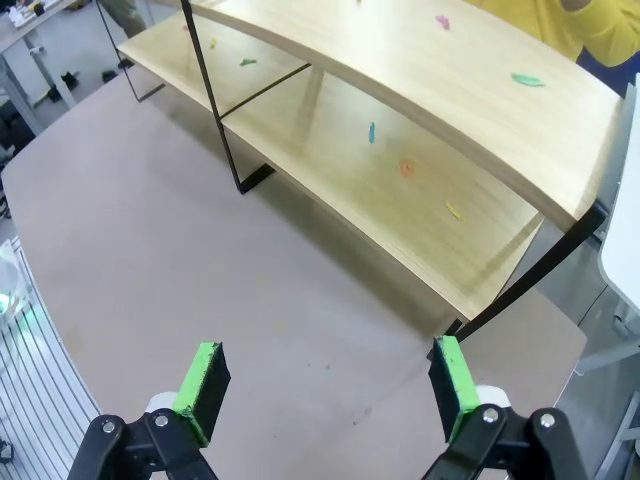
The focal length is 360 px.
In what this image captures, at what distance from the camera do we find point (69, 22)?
294.1cm

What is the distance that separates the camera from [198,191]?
600 millimetres

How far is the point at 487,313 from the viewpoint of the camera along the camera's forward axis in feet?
0.921

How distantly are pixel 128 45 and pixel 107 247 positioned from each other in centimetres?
41.5

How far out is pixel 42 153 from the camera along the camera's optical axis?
0.679 metres

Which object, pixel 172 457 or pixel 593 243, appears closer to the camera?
pixel 172 457

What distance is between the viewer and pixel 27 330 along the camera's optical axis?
24.28 inches

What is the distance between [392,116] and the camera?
1.478ft

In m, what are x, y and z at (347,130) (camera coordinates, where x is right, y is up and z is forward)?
(0.034, 0.145, 0.438)

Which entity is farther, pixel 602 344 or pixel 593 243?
pixel 593 243

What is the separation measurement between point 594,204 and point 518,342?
0.381m

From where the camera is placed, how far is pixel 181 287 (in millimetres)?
516

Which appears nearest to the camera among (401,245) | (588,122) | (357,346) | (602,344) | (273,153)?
(588,122)

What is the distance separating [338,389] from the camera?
0.446 metres

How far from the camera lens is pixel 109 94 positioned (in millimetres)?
762

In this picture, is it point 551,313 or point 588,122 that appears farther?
point 551,313

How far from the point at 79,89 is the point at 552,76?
303.2 cm

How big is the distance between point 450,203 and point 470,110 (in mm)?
192

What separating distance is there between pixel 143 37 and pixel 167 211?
1.264ft

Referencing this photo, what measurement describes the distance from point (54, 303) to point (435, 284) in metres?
0.596

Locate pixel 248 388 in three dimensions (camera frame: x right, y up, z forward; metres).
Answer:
(-0.095, -0.188, 0.448)

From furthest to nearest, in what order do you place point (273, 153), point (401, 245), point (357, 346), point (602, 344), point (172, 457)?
point (602, 344), point (357, 346), point (273, 153), point (401, 245), point (172, 457)

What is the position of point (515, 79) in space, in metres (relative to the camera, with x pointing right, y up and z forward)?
(0.144, 0.123, 0.221)
